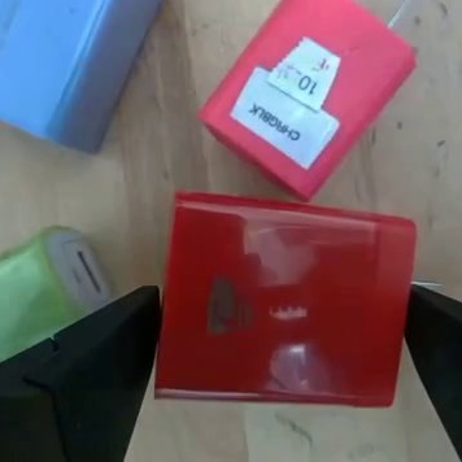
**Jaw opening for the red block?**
0.051 m

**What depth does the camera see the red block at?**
0.086 m

